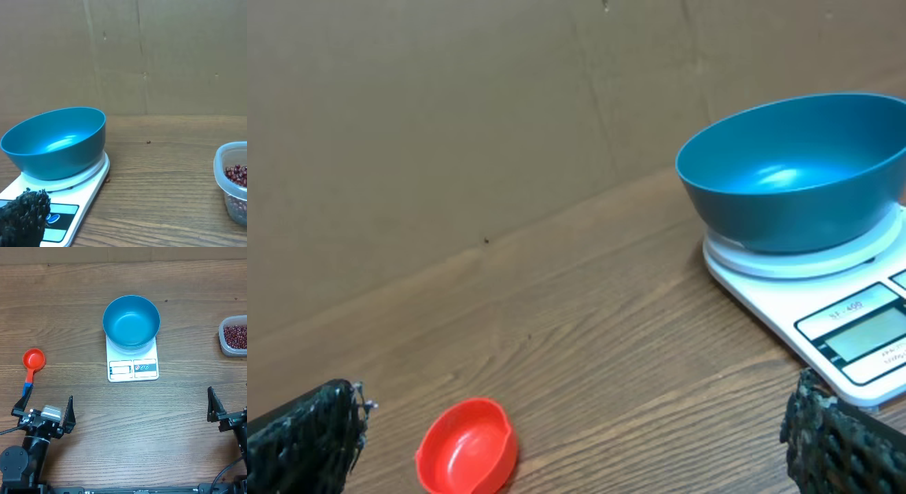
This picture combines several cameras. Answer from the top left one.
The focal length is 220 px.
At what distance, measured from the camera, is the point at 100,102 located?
0.682 metres

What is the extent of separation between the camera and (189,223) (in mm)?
290

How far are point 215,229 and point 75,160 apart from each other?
8.60 inches

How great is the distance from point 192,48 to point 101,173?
14.56 inches

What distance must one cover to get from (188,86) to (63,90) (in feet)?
1.227

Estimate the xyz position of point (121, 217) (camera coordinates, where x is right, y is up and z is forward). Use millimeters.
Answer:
(-2, -135, 322)

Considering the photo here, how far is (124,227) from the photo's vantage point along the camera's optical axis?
30.6cm

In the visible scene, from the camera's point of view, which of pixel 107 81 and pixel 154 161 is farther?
pixel 107 81

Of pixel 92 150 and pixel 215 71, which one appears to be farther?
pixel 215 71

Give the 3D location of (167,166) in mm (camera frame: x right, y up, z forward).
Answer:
(83, -80, 410)

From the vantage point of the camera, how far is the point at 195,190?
342mm

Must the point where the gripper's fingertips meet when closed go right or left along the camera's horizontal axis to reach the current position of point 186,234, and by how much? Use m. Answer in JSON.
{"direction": "right", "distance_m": 0.067}

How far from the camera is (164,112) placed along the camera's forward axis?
62.6 cm

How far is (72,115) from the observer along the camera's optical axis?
466 millimetres

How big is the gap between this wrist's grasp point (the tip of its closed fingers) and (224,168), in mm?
258

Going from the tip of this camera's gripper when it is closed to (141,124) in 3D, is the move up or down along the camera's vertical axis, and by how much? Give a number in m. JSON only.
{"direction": "up", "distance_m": 0.032}

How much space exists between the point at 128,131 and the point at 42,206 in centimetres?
46.8

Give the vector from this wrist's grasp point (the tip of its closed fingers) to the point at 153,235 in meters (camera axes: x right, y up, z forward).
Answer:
(0.025, -0.111, 0.192)

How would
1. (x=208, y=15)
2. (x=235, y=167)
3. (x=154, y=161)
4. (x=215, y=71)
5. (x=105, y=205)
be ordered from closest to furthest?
(x=235, y=167)
(x=105, y=205)
(x=154, y=161)
(x=208, y=15)
(x=215, y=71)

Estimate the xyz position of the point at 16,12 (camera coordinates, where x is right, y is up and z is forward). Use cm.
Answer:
(-28.7, 30.1, 64.9)

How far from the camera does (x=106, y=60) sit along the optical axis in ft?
2.036

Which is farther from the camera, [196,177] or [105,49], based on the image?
[105,49]

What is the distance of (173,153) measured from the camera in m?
0.447

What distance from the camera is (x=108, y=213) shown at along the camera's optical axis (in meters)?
0.335

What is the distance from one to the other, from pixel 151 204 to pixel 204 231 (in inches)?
3.38

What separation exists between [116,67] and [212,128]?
30.2 cm

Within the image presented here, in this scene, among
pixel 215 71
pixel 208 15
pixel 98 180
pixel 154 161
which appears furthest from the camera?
pixel 215 71
